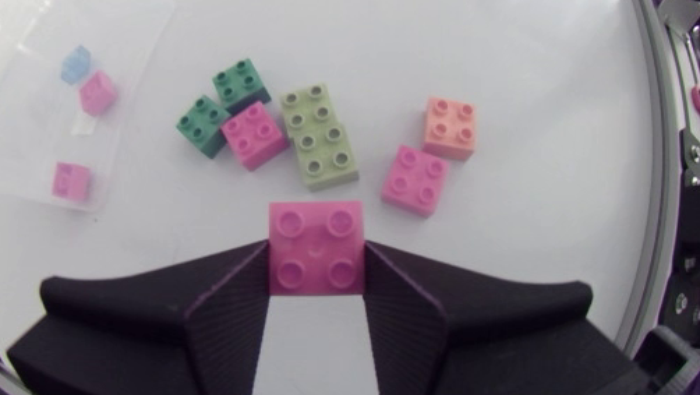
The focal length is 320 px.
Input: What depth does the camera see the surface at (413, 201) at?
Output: I'd estimate 17.0 cm.
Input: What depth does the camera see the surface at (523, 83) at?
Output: I'd estimate 20.4 cm.
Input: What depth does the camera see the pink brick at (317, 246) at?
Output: I'd estimate 9.6 cm.
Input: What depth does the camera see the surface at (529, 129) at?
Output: I'd estimate 19.6 cm.
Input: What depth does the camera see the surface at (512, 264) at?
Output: I'd estimate 17.7 cm.
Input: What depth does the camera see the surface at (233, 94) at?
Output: I'd estimate 19.0 cm.
